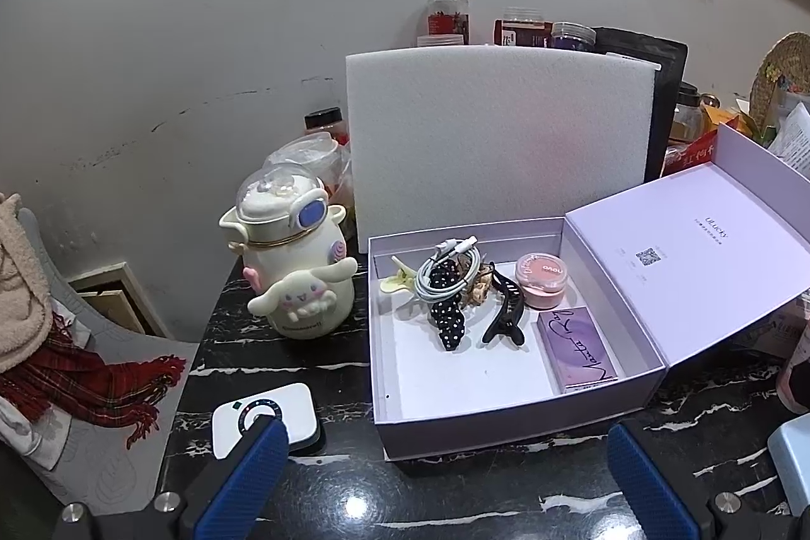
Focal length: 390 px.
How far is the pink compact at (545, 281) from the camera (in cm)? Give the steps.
Real span ≈ 5.1 cm
Endpoints: (517, 281), (567, 281)
Span in the image = 567 − 517 = 50 px
Depth = focal length × real span ÷ span in the image = 390 × 5.1 ÷ 50 = 39.8 cm
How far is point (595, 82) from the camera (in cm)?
34.2
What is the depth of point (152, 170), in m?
0.555
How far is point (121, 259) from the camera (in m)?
0.671
